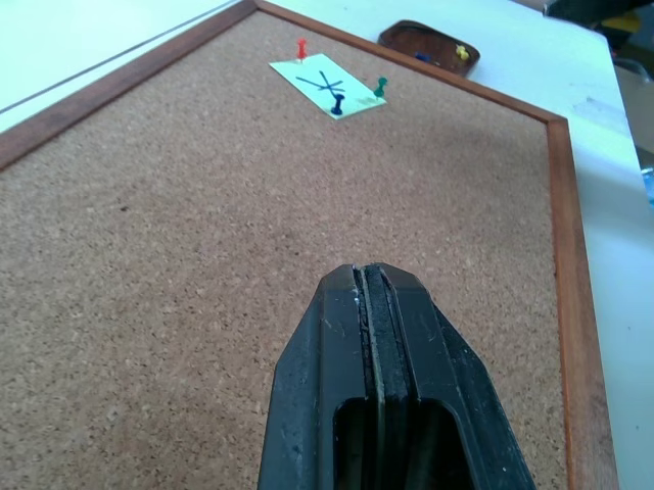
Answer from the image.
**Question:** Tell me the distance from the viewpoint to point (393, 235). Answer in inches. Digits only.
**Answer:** 8.1

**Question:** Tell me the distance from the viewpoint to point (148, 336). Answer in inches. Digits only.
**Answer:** 5.7

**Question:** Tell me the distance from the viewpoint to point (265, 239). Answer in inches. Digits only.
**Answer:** 7.3

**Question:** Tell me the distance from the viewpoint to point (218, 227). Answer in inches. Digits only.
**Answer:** 7.3

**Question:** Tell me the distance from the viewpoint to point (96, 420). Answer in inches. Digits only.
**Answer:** 4.9

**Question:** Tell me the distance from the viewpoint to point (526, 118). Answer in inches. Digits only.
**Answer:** 13.0

